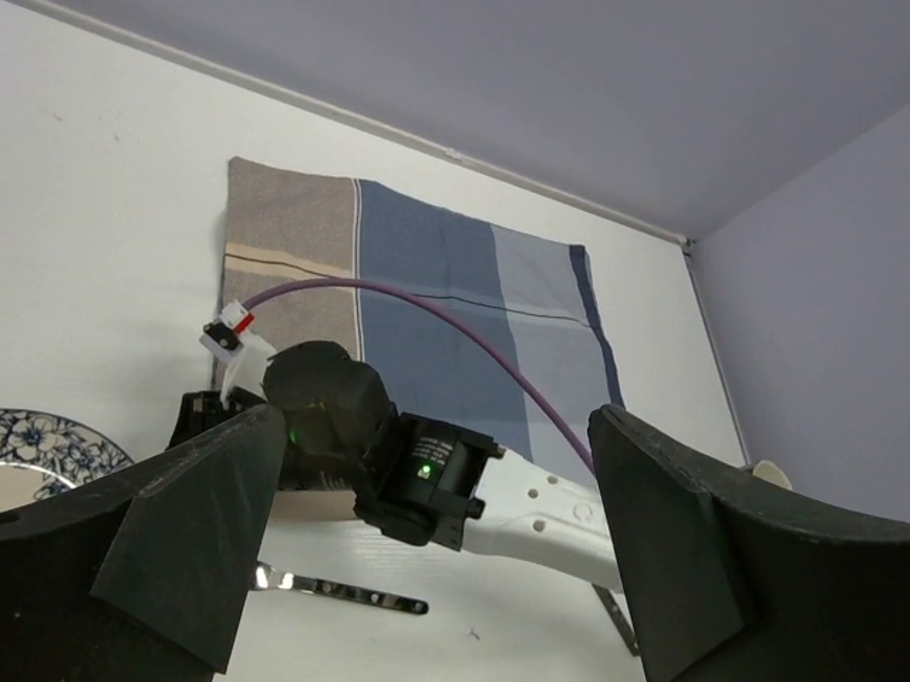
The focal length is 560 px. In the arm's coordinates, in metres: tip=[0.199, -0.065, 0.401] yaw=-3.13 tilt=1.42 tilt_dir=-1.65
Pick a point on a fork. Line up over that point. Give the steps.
Fork: at (266, 578)
Spot straight below the gripper: (219, 572)
Offset right in the image ~ 0.038 m
Offset up in the image ~ -0.002 m
Image right, in the arm's axes = (cos(yaw), sin(yaw)) = (cos(-3.13), sin(-3.13)) = (-1.000, -0.012)
Image up, in the arm's axes = (-sin(yaw), cos(yaw)) = (0.012, -1.000)
Move = offset right * image right + offset up * image up = 0.038 * (-1.000, -0.012) + (-0.002) * (0.012, -1.000) = (-0.038, 0.002) m
Goal = tip + move = (0.199, -0.065) + (-0.038, 0.002) = (0.161, -0.063) m
Distance to move = sqrt((-0.038)**2 + 0.002**2) = 0.038 m
Lined up to begin with (within 0.02 m)? 0.038 >= 0.02, so no
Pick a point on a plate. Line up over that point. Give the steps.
Plate: at (51, 453)
Spot straight below the gripper: (219, 572)
Offset right in the image ~ -0.138 m
Offset up in the image ~ 0.077 m
Image right, in the arm's axes = (cos(yaw), sin(yaw)) = (cos(-3.13), sin(-3.13)) = (-1.000, -0.012)
Image up, in the arm's axes = (-sin(yaw), cos(yaw)) = (0.012, -1.000)
Move = offset right * image right + offset up * image up = -0.138 * (-1.000, -0.012) + 0.077 * (0.012, -1.000) = (0.139, -0.075) m
Goal = tip + move = (0.199, -0.065) + (0.139, -0.075) = (0.338, -0.140) m
Distance to move = sqrt(0.139**2 + (-0.075)**2) = 0.158 m
Lined up to begin with (within 0.02 m)? 0.158 >= 0.02, so no
